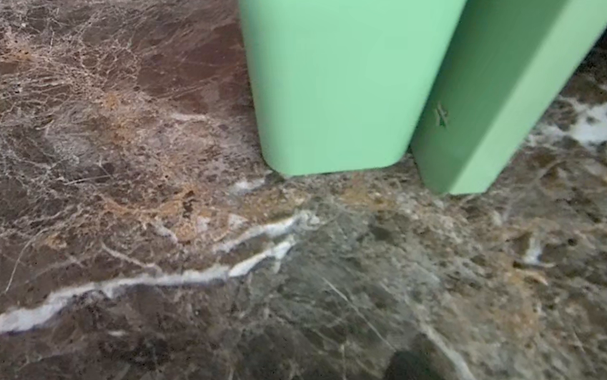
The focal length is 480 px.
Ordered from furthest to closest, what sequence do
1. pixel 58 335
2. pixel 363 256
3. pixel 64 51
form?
pixel 64 51, pixel 363 256, pixel 58 335

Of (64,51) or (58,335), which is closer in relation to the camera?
(58,335)

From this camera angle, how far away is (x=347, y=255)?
0.194 metres

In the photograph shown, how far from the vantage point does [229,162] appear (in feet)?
0.677

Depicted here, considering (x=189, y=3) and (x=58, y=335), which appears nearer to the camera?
(x=58, y=335)

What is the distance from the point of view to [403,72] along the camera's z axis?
153 millimetres

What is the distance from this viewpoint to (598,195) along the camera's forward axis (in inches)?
8.51

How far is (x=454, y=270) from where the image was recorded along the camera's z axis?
7.71 inches

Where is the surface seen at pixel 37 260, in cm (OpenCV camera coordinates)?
(-10.3, 2.8, 17.6)

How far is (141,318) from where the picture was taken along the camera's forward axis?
0.172 m

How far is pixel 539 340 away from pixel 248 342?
0.088m

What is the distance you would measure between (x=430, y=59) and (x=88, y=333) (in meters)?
0.139

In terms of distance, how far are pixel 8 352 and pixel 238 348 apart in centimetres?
8.1

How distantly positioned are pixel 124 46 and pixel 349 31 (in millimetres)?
146

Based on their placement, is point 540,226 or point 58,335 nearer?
point 58,335

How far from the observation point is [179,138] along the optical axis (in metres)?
0.210

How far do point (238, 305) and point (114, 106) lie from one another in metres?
0.103

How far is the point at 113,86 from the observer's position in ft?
0.724

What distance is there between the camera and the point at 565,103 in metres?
0.236

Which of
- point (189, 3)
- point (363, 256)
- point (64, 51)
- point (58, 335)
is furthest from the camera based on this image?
point (189, 3)

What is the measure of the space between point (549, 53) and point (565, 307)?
8.8 cm

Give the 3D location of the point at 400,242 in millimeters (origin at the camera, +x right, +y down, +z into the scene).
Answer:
(31, 16, 198)

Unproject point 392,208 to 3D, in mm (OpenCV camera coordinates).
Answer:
(30, 5, 205)
